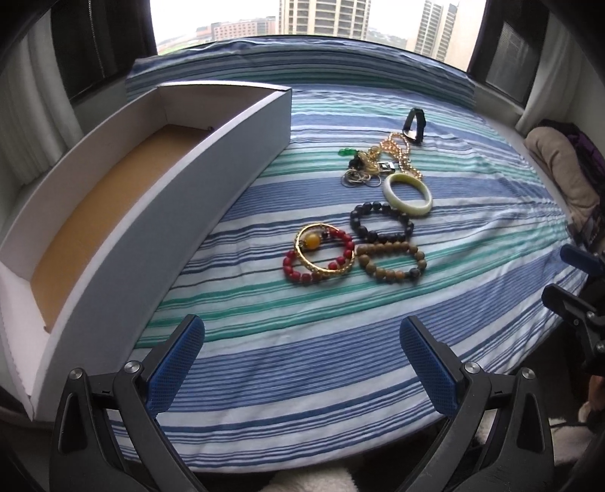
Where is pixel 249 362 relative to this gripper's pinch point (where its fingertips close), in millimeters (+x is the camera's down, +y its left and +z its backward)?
(65, 45, -59)

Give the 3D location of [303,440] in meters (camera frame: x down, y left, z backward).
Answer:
(0.165, -0.003, -0.154)

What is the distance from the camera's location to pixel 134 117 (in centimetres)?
31.7

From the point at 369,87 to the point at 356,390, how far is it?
2.405 feet

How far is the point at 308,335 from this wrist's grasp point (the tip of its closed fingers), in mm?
90

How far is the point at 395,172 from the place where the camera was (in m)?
0.341

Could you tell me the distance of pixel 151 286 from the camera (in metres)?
0.193

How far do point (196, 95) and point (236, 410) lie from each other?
46.2cm

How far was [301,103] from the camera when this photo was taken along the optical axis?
455mm

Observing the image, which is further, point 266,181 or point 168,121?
point 168,121

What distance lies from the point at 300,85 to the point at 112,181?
1.688ft

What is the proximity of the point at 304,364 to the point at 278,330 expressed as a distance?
4.0 cm

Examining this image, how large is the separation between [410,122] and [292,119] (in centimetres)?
24.8

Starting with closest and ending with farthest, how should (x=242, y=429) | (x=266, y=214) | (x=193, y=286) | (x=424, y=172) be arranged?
(x=242, y=429) → (x=193, y=286) → (x=266, y=214) → (x=424, y=172)

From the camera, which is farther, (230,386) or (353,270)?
(353,270)

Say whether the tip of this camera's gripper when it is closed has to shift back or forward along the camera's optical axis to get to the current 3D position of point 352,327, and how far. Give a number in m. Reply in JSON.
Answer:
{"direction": "forward", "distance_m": 0.083}

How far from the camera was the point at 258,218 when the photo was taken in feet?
0.894

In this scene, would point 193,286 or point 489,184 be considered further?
point 489,184

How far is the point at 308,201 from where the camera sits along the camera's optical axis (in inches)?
11.57

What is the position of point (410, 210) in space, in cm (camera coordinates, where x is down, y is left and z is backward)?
(-5.5, -14.8, -28.5)

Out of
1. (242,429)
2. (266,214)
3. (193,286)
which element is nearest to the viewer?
(242,429)

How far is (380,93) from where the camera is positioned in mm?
533

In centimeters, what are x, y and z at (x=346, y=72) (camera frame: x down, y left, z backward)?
(-52.2, -13.6, -52.5)

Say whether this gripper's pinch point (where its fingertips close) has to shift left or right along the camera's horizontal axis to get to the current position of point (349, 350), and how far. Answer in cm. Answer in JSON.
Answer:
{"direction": "right", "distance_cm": 4.6}

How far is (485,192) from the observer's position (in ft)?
1.107

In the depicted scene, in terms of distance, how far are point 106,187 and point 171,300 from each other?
0.284m

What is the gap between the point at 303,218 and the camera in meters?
0.279
